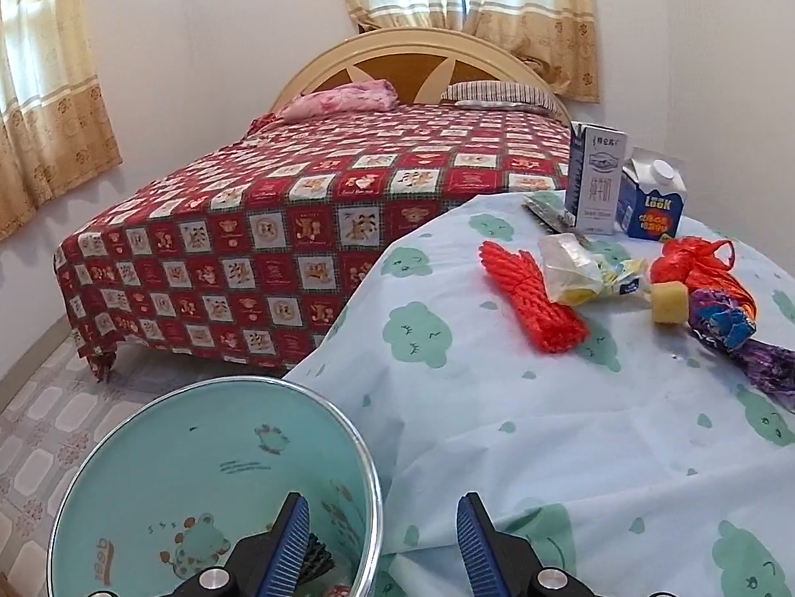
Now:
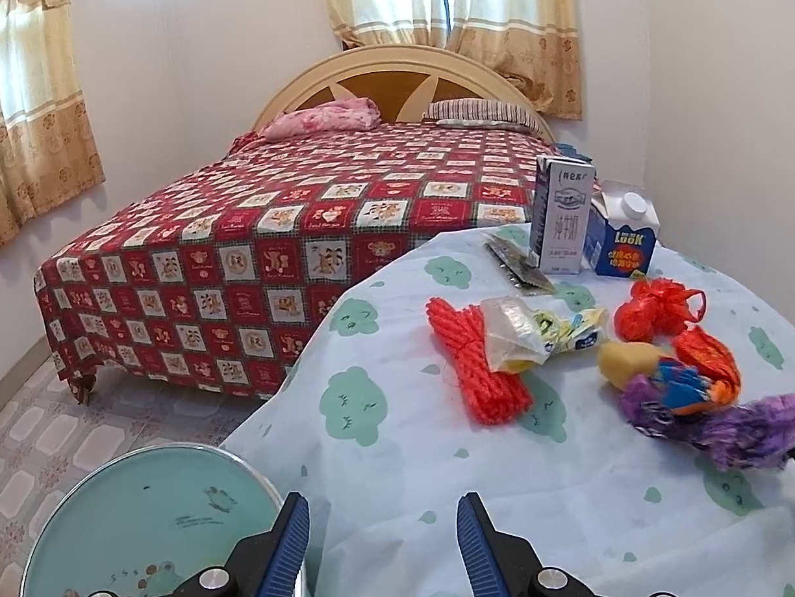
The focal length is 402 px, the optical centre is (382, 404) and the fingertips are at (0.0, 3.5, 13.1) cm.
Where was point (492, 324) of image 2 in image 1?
[550, 258]
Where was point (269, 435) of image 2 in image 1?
[324, 373]
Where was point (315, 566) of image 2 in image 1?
[385, 490]
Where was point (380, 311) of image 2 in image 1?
[432, 257]
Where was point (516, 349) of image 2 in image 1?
[575, 278]
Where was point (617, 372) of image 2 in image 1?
[674, 304]
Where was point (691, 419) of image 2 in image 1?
[732, 355]
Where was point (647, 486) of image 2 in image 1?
[698, 412]
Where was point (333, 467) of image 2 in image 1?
[404, 388]
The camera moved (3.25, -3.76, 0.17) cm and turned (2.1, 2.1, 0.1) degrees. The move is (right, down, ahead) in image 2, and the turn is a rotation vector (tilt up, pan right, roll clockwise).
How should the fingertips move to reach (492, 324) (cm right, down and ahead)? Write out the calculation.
Same point in image 1: (550, 258)
Lens distortion: too large to triangulate
Depth by eye ≈ 23.6 cm
Right of the camera ≈ 6.7 cm
Down from the camera ≈ -4.9 cm
From the fingertips = (right, down, depth) − fingertips = (6.7, -4.9, 23.6) − (0.0, 3.5, 13.1) = (6.7, -8.4, 10.5) cm
Between the fingers? no
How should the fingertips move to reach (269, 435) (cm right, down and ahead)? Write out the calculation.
Same point in image 1: (324, 373)
Lens distortion: small
Corrected for the turn = (324, 373) rotated by (-2.1, -2.1, -0.1) degrees = (309, 388)
Disparity in y = 388 − 435 = -47 px
Pixels from centre = 388 − 404 = -16 px
Depth = (focal length × move down − pixels from centre × move ahead) ÷ disparity = (402 × (-3.76) − (-16) × 0.17) ÷ (-47) = (-1511.52 − (-2.72)) ÷ (-47) = -1508.8 ÷ (-47) = 32.1 cm
Right of the camera ≈ -9.3 cm
Down from the camera ≈ 2.5 cm
From the fingertips = (right, down, depth) − fingertips = (-9.3, 2.5, 32.1) − (0.0, 3.5, 13.1) = (-9.3, -1.0, 19.0) cm
Between the fingers? no
